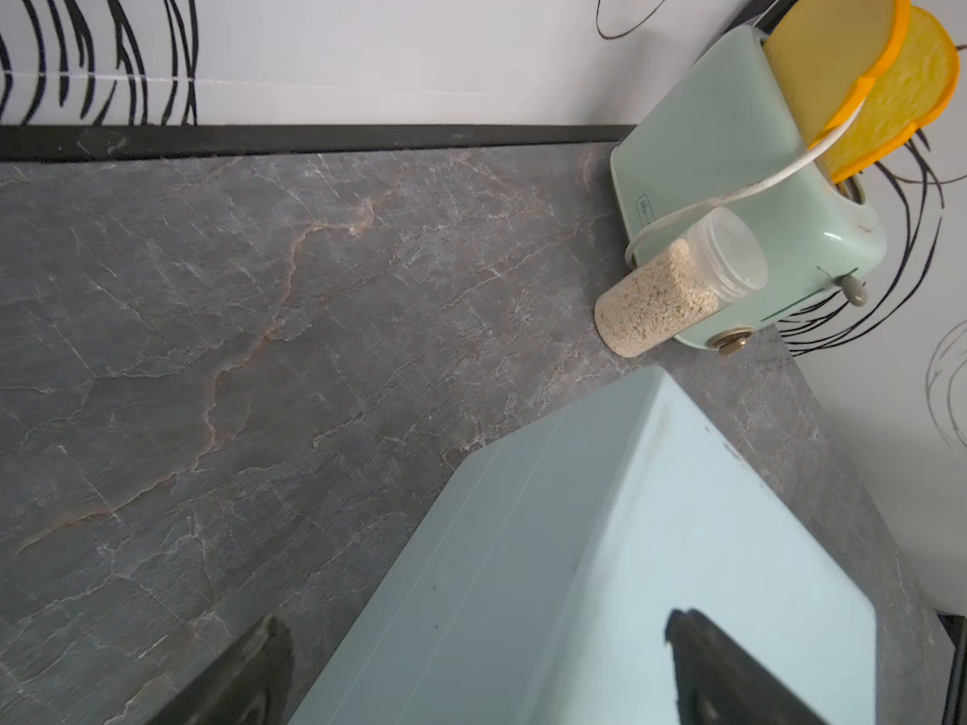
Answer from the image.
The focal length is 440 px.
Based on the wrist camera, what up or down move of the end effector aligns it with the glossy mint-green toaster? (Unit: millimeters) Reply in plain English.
Approximately 94 mm up.
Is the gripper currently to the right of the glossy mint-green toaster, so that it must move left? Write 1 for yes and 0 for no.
0
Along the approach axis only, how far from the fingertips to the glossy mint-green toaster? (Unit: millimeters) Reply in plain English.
Approximately 353 mm.
